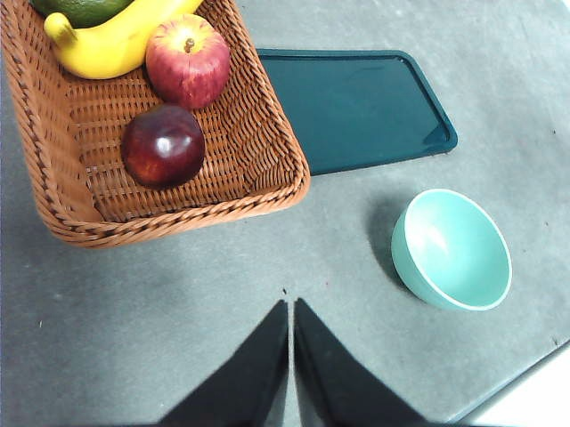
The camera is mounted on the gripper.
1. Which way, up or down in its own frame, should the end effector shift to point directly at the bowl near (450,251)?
down
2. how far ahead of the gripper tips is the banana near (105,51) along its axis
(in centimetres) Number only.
23.8
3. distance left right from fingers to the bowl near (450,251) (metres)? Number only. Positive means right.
0.172
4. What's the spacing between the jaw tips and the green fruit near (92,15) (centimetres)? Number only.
34.2
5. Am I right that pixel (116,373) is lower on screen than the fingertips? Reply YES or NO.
YES
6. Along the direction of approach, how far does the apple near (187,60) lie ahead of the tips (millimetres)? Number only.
242
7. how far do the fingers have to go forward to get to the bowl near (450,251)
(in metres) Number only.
0.296
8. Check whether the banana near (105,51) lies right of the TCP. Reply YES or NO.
NO
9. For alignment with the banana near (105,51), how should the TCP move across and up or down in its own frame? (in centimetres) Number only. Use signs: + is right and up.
[-14.7, 7.9]
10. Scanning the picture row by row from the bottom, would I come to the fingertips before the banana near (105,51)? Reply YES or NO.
YES
